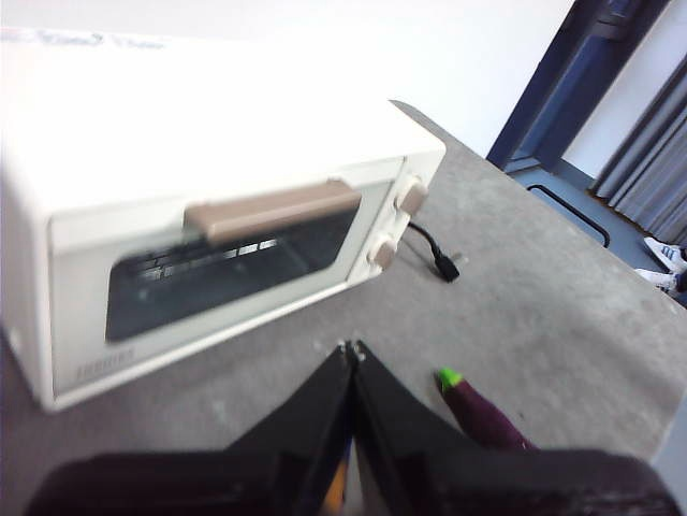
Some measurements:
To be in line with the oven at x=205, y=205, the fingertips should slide 0.095 m to the left.
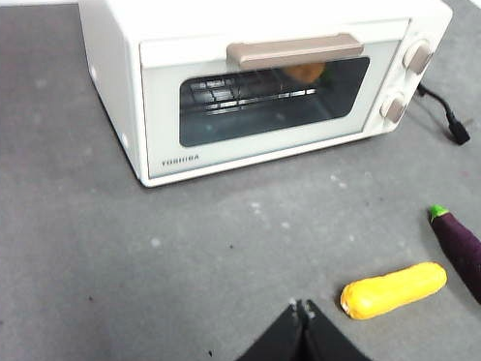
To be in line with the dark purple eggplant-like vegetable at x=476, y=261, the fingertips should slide 0.201 m to the right.
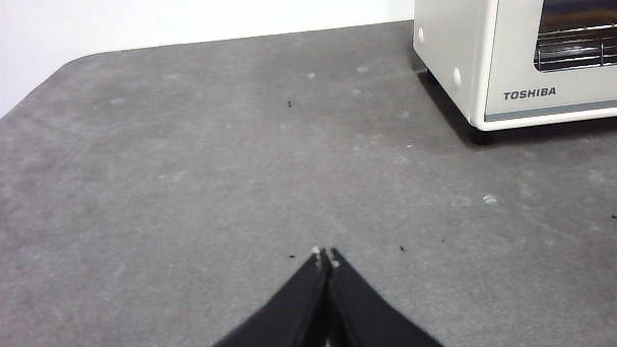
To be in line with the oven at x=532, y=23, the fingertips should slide 0.146 m to the right.
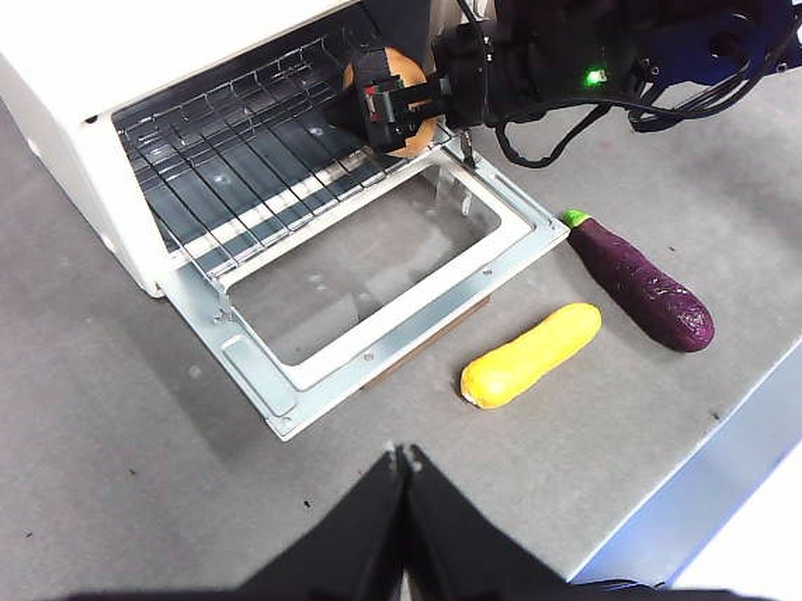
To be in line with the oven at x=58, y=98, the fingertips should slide 0.185 m to the left.
